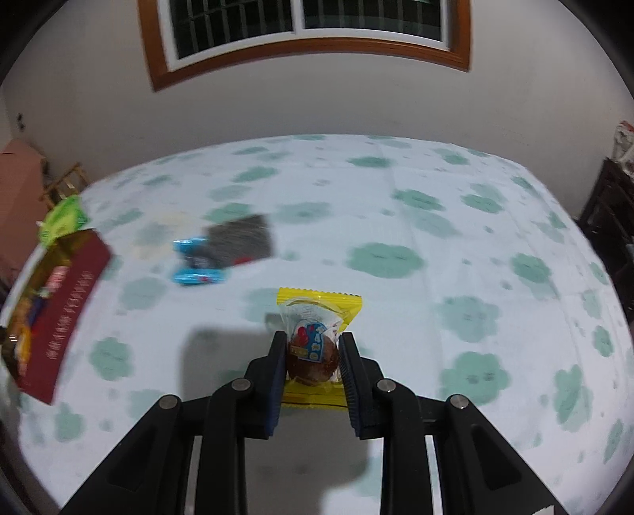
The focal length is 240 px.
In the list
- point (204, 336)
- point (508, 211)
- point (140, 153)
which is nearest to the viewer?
point (204, 336)

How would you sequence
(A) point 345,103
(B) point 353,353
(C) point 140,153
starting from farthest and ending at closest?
(C) point 140,153 → (A) point 345,103 → (B) point 353,353

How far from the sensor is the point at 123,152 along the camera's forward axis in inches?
40.82

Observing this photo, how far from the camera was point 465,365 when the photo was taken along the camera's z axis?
146mm

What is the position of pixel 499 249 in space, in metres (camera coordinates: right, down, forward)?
(0.212, -0.028, 0.216)

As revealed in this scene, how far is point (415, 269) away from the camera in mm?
207

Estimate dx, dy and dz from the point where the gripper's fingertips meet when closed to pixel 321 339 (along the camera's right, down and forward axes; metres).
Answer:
(0.003, -0.008, -0.024)

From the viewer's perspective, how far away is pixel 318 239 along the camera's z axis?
0.24 metres

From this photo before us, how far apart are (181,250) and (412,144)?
0.45 meters

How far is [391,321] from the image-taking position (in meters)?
0.18

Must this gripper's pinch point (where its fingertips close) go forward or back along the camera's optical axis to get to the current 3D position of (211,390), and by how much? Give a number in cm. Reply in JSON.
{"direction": "forward", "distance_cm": 2.0}

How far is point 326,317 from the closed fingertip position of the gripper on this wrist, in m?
0.03

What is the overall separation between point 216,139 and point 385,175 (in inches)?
42.35

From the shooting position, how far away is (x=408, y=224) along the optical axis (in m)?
0.25

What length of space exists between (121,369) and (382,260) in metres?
0.26

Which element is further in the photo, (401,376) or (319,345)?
(401,376)

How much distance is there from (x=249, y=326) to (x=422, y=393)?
0.14 metres

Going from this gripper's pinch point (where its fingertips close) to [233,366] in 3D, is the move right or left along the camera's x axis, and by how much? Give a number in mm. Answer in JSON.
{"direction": "left", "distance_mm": 58}

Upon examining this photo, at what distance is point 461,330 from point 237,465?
0.18 metres

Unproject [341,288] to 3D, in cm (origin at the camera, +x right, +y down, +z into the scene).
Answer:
(2.4, 1.2, 19.9)

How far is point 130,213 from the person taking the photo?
0.32 metres

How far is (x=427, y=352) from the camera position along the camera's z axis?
0.516ft

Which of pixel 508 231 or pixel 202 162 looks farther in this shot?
pixel 202 162

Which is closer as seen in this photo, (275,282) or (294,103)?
(275,282)

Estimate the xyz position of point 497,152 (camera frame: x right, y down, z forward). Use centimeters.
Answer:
(99.0, -65.0, 90.2)

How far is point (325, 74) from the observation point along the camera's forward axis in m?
0.79

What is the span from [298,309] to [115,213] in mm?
446
